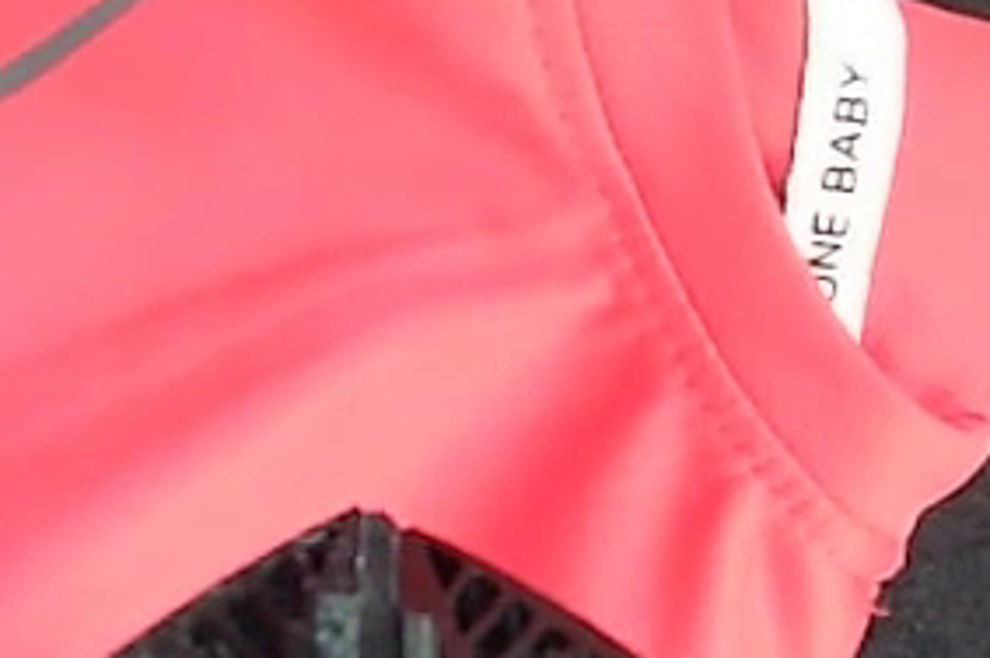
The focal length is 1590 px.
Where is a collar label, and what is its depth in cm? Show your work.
Location: (848, 141)
Edges: (795, 148), (896, 153)
Size in pixels = √((896 − 795)² + (153 − 148)²) = 101 px
True size ≈ 1.1 cm
Depth = focal length × true size ÷ size in pixels = 1590 × 1.1 ÷ 101 = 17.3 cm
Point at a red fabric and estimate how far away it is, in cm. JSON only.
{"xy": [54, 302], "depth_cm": 17.0}
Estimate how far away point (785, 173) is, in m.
0.16
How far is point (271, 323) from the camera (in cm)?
16.8
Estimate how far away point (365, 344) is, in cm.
16.7
